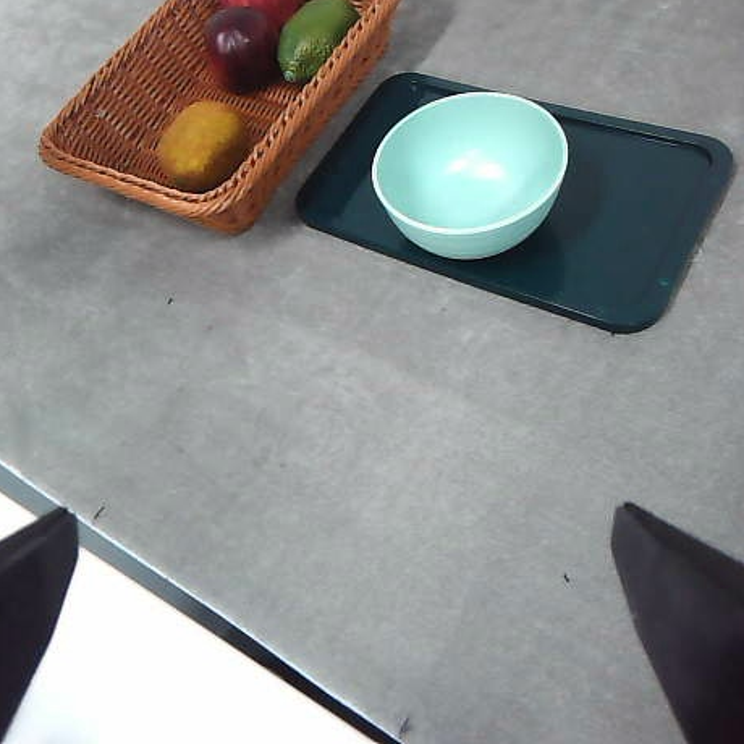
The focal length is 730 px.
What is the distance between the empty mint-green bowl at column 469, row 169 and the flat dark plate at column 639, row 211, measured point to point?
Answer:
Approximately 4.5 in.
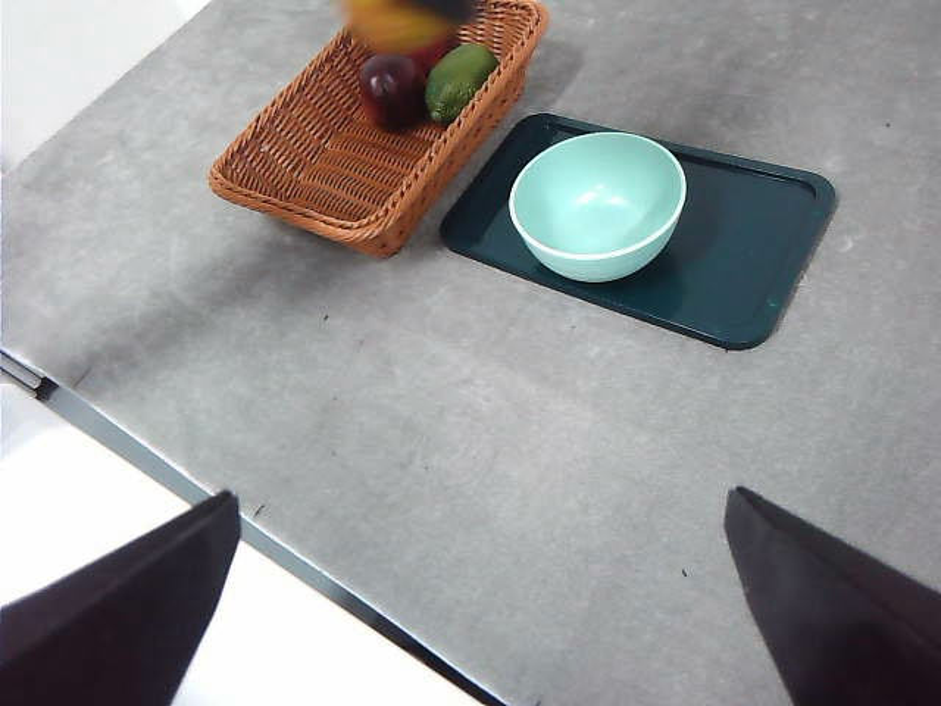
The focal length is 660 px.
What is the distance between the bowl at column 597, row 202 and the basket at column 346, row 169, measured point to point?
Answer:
Approximately 9.3 in.
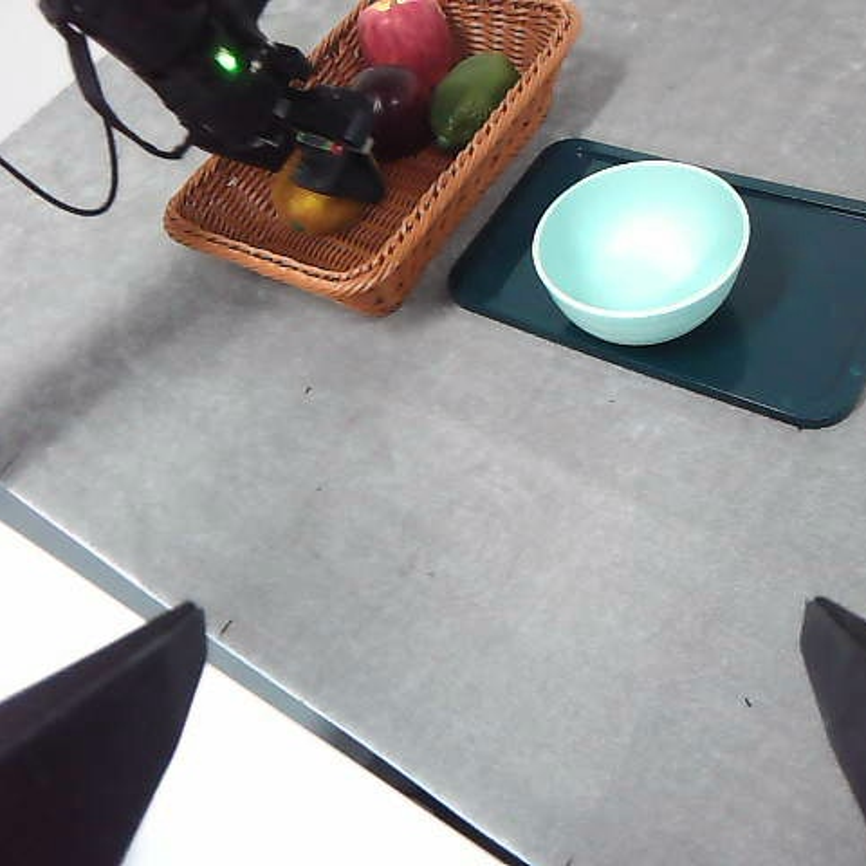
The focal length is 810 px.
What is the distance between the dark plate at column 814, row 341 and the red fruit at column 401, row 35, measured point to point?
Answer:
Approximately 14.5 in.
